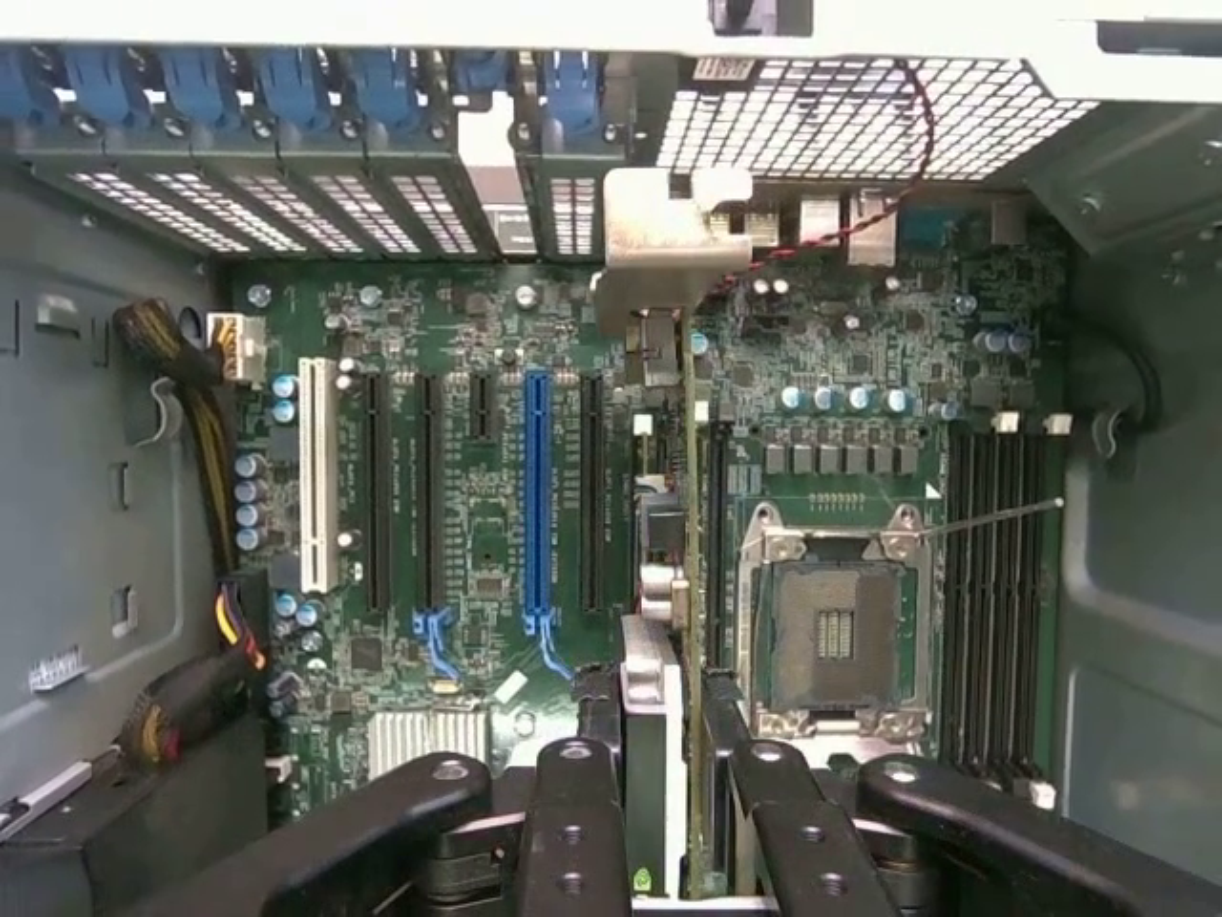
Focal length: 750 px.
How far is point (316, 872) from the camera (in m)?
0.079
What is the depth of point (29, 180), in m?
0.189
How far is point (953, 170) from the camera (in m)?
0.243
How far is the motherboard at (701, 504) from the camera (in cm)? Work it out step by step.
Real size ≈ 27.5 cm
Endpoints: (239, 543), (954, 483)
Size in pixels = sqrt((954 - 239)^2 + (543 - 483)^2) = 718 px
Distance from the camera = focal length * real size / size in pixels = 750 * 27.5 / 718 = 28.7 cm
